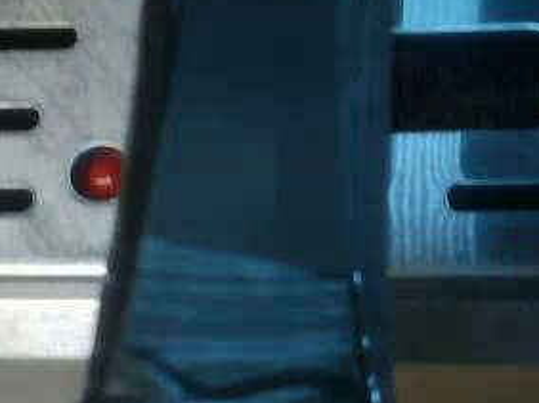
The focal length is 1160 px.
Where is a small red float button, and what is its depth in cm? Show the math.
Pixel: (100, 165)
Edge pixels: (97, 146), (97, 201)
Apparent size = 201 - 146 = 55 px
Real size: about 1.0 cm
Depth = focal length * real size / apparent size = 1160 * 1.0 / 55 = 21.1 cm
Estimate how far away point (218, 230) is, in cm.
8.9
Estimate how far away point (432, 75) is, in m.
0.21
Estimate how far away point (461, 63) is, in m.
0.21
